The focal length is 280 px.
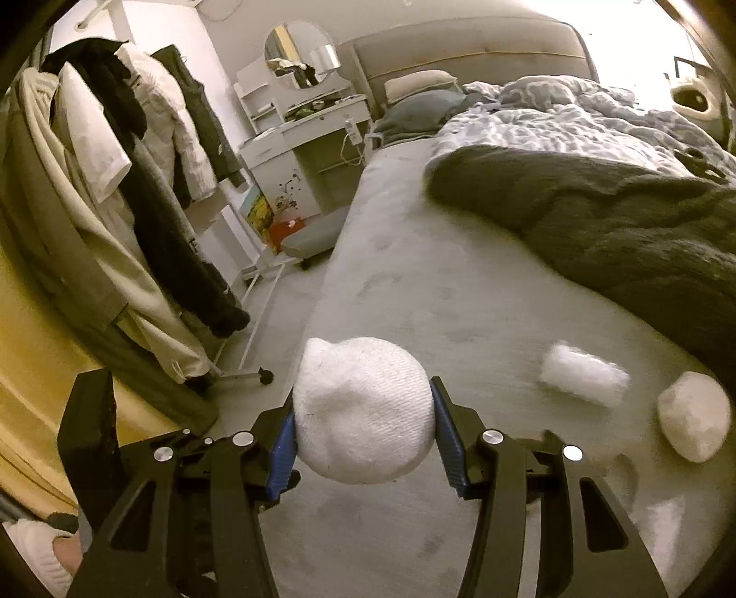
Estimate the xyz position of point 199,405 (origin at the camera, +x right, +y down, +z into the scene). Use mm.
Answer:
(-552, 312, 767)

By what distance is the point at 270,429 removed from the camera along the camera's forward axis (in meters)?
0.08

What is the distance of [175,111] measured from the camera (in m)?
0.57

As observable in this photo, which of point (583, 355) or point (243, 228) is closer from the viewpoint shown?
point (583, 355)

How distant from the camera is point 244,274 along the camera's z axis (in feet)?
4.58

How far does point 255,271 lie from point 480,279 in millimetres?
1325

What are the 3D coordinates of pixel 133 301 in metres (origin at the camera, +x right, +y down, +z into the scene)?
(-0.498, -0.018, 0.446)

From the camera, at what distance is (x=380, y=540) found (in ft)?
0.45

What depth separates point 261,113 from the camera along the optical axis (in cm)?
135.7

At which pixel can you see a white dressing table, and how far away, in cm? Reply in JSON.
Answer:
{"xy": [294, 152], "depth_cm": 135.8}

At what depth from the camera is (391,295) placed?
0.31 m

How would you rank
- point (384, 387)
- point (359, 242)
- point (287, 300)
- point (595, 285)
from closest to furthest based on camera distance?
point (384, 387) → point (595, 285) → point (359, 242) → point (287, 300)

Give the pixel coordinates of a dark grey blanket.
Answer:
[622, 231]

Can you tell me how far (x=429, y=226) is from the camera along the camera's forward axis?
38.9cm

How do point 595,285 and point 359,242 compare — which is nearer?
point 595,285

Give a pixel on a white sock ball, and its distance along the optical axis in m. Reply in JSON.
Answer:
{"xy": [363, 409], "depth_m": 0.091}

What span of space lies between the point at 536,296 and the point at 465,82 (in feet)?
4.87

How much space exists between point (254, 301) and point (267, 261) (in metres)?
0.30

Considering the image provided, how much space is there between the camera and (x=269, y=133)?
50.48 inches

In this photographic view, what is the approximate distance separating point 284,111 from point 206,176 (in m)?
0.94

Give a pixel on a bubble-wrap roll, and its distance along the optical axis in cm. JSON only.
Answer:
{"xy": [583, 380], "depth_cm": 14.0}
